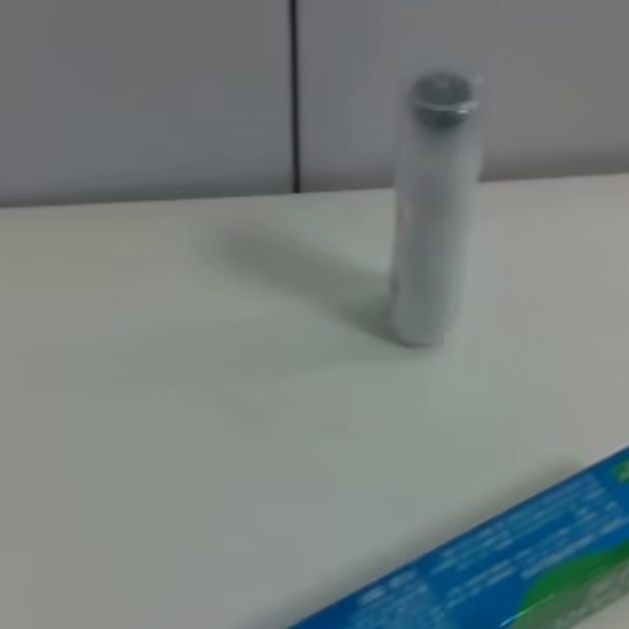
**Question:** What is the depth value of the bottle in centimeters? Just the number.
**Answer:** 46.4

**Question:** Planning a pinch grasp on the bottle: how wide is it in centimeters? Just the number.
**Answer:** 3.7

